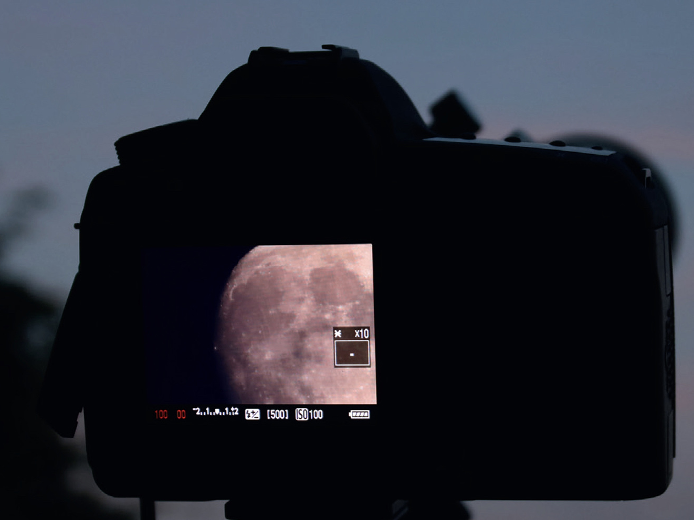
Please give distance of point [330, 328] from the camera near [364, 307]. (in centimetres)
Approximately 0.9 centimetres.
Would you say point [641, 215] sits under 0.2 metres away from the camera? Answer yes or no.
No.
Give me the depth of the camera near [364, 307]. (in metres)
Approximately 0.326 metres.
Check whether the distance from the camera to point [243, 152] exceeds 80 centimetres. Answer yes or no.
No.
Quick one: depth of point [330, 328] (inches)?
Approximately 12.9 inches.
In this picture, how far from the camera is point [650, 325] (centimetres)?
Approximately 32.8 centimetres.
